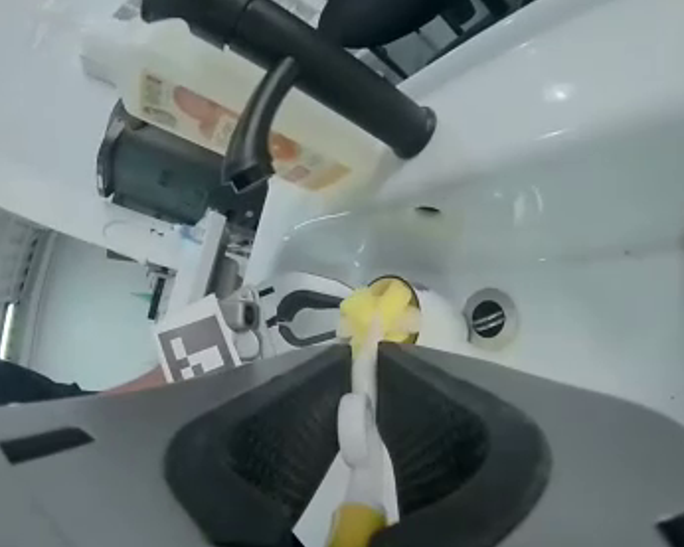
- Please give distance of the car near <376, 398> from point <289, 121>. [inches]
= Not found
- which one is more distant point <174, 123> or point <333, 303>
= point <333, 303>
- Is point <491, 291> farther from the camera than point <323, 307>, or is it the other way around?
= point <323, 307>
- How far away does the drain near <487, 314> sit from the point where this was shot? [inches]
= 9.8
